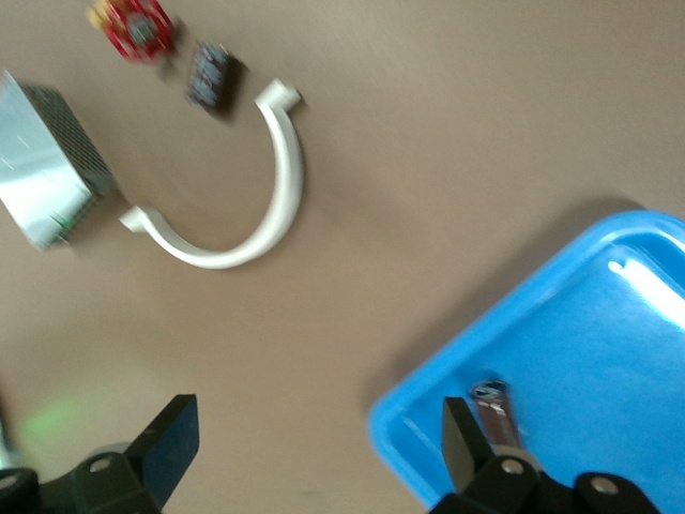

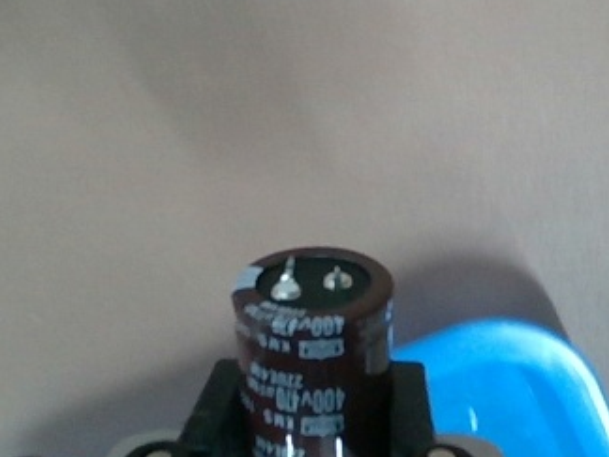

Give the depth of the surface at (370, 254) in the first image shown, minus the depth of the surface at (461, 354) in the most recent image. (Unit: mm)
94 millimetres
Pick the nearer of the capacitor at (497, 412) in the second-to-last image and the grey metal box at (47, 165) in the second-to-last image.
The capacitor
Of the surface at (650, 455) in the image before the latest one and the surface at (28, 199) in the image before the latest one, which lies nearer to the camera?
The surface at (650, 455) in the image before the latest one
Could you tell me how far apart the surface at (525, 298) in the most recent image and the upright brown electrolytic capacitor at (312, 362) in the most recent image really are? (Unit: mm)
Around 158 millimetres
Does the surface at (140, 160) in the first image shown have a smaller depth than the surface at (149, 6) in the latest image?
No
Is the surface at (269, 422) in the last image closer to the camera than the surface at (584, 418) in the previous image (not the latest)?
Yes
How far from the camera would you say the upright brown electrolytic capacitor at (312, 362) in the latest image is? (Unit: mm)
Around 125 millimetres
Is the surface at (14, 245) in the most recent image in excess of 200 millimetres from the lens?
Yes
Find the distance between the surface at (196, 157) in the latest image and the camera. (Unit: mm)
Around 259 millimetres
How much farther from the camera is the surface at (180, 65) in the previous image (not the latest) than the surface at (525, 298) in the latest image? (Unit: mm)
92 millimetres
